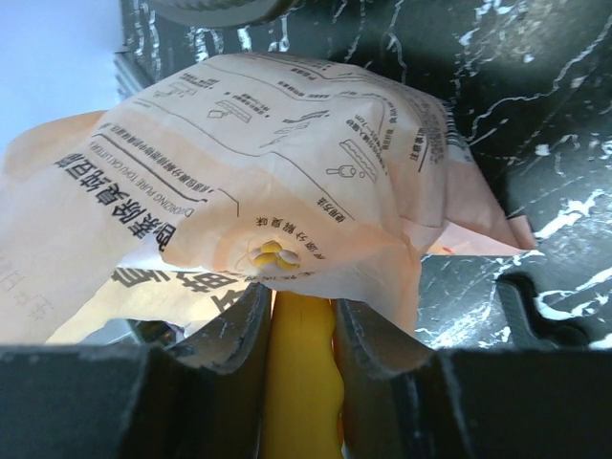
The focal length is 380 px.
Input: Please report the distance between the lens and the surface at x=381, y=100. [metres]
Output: 0.171 metres.
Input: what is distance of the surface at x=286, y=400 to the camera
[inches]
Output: 3.7 inches.
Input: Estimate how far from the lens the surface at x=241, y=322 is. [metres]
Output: 0.093 metres.
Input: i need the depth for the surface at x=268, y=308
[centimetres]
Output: 11.0 centimetres.
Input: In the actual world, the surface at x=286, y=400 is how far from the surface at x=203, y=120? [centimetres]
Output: 13.9 centimetres.
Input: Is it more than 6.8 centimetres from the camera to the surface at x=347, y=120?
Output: Yes.
